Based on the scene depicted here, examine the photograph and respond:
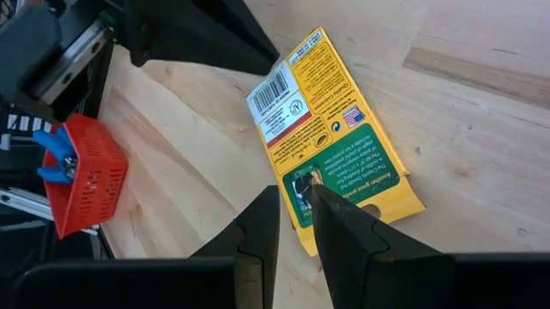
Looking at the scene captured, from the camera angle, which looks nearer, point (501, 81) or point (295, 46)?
point (501, 81)

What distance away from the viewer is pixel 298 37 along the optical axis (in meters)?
0.183

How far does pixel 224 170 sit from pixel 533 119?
0.185 metres

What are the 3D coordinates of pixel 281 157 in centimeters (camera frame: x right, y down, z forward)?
(0.4, 0.2, 17.4)

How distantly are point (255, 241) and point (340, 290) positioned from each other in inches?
1.37

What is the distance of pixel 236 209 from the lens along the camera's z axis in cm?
21.5

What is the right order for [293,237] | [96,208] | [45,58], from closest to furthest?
[45,58]
[293,237]
[96,208]

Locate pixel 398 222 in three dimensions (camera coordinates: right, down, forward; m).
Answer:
(0.060, 0.033, 0.137)

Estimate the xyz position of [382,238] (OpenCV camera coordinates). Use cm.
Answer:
(2.5, 2.0, 6.7)

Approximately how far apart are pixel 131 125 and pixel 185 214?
0.534 ft

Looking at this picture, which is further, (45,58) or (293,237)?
(293,237)

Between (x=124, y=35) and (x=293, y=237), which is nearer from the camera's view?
(x=124, y=35)

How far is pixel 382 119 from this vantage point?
0.145m

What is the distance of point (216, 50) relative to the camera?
0.155 m

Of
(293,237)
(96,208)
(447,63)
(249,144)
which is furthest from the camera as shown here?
(96,208)

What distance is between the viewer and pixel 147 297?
3.7 cm

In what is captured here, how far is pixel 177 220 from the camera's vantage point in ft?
0.882

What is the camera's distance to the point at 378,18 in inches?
5.84

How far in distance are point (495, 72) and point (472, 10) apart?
0.030 m

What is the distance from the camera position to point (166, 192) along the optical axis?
285mm

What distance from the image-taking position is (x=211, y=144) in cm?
24.0

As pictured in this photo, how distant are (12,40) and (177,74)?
0.615 ft

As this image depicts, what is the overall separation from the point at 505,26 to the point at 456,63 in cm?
2.0
